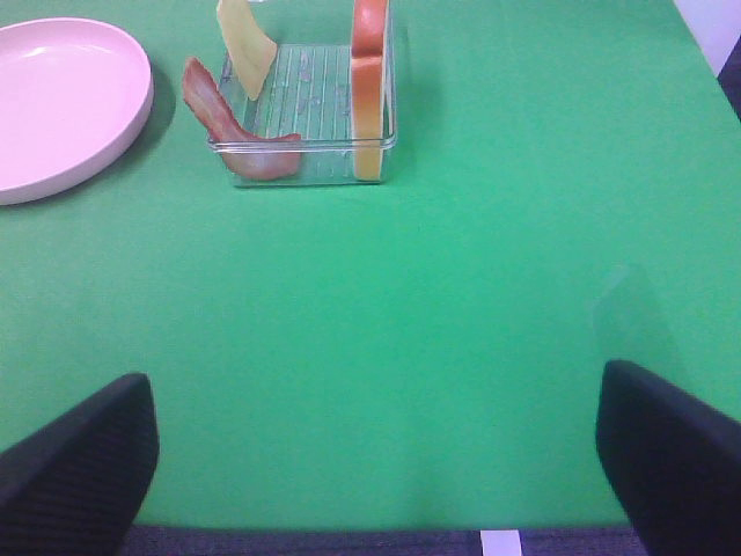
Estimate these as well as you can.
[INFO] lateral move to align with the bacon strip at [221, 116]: left 10 cm
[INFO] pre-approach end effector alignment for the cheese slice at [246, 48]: left 9 cm and up 6 cm
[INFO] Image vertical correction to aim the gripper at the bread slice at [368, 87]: up
